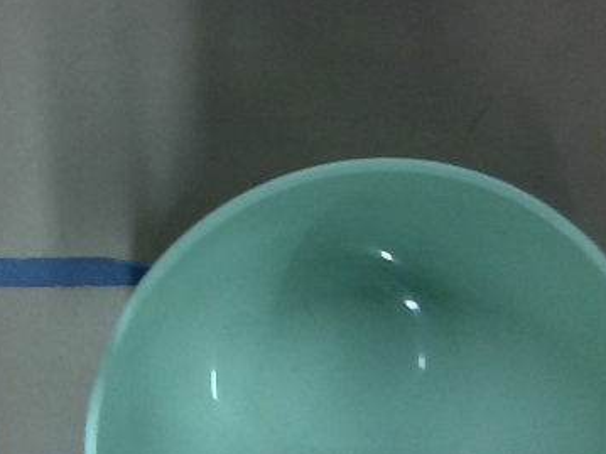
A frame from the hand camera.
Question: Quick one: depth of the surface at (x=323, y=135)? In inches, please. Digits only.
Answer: 10.0

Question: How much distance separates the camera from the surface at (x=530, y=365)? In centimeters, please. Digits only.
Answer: 23.9

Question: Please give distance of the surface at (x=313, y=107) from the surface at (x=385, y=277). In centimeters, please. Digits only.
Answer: 5.9

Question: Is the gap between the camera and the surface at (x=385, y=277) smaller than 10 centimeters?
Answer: no

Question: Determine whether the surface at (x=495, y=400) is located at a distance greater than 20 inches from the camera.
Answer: no

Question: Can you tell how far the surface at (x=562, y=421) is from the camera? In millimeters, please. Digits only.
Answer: 234

